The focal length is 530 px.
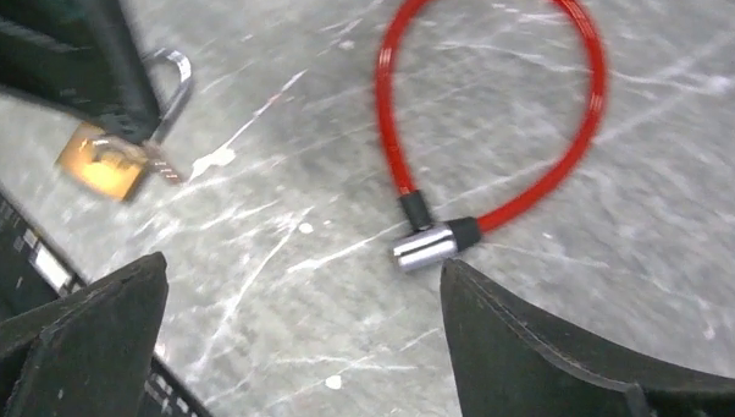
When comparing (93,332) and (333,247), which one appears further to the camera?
(333,247)

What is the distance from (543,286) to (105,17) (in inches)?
12.86

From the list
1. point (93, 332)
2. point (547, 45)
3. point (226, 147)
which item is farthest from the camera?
point (547, 45)

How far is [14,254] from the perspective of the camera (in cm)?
35.0

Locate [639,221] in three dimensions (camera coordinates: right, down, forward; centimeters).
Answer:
(19.4, 0.9, 39.8)

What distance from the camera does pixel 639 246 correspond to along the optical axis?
39.5 cm

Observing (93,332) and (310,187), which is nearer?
(93,332)

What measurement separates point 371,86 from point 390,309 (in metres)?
0.163

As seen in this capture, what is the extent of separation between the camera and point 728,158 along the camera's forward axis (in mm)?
413

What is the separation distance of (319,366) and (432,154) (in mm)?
170

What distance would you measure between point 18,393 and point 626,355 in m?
0.093

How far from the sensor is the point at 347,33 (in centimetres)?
40.1

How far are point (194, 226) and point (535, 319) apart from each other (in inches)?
12.09

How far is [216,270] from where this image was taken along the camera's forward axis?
36.3 cm

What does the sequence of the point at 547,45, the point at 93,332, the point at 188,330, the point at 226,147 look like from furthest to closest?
the point at 547,45 → the point at 226,147 → the point at 188,330 → the point at 93,332

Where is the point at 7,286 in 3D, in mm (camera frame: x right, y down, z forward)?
(-250, 54, 346)

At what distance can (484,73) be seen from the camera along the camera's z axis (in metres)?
0.406

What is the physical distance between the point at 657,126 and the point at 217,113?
32.7 cm

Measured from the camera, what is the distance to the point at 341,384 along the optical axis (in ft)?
1.178

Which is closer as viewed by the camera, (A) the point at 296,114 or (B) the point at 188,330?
(B) the point at 188,330

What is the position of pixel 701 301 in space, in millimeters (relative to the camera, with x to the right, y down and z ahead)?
(234, 65, 393)

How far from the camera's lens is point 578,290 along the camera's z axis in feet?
1.265

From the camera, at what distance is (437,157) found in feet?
1.284
